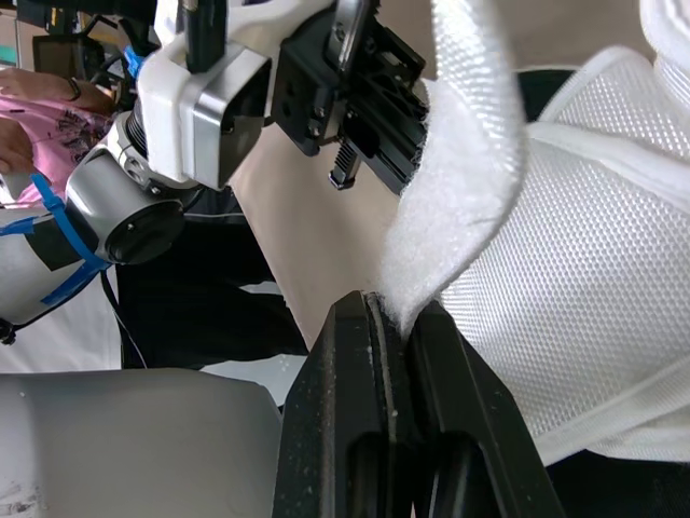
which is nearer, pixel column 506, row 423 or pixel column 135, row 151 Answer: pixel column 506, row 423
Distance, pixel column 135, row 151 to pixel column 506, row 423? Answer: 276mm
I need to know which is nearer the camera, pixel column 584, row 285 or pixel column 333, row 201. Answer: pixel column 584, row 285
